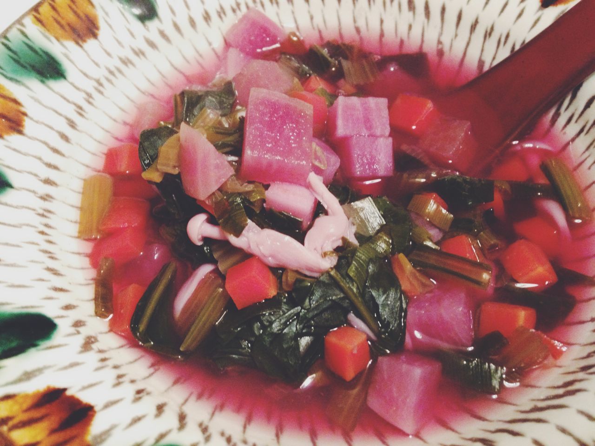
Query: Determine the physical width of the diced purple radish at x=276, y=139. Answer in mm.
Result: The diced purple radish at x=276, y=139: about 16 mm.
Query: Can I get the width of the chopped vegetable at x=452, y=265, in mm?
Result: It measures about 6 mm.
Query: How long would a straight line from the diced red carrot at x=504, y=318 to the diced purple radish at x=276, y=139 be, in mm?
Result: Best guess: 73 mm.
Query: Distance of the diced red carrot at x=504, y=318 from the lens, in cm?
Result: Estimated at 13.0 cm.
